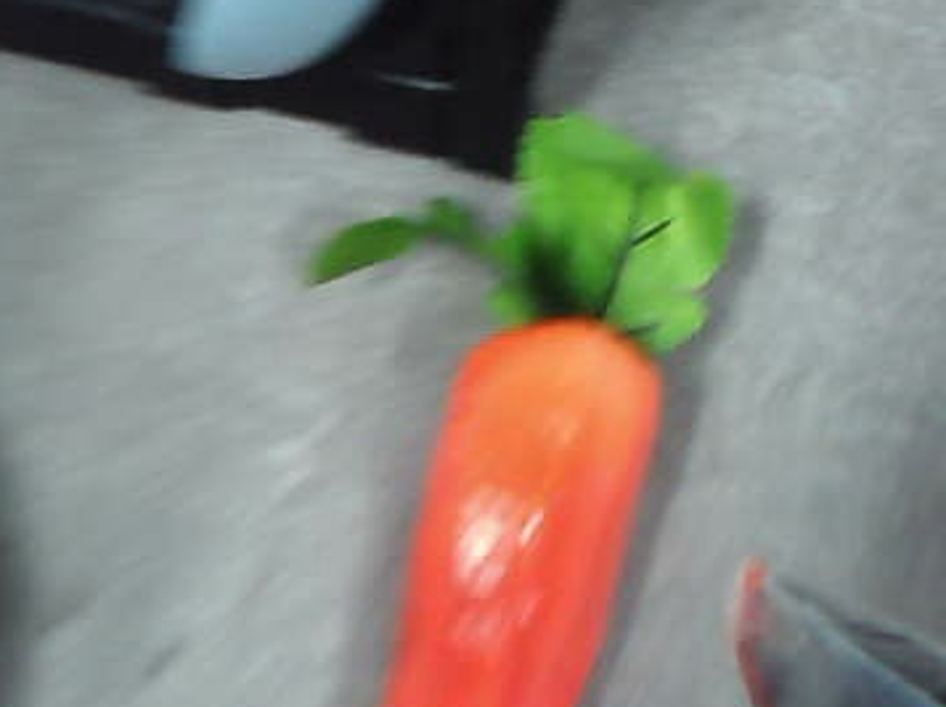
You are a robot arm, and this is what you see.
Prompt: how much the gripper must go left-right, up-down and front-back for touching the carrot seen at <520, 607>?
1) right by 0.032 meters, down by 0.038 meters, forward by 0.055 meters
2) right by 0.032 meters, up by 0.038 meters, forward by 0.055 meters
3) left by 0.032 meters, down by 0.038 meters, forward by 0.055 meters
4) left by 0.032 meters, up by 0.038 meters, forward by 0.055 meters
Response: 1

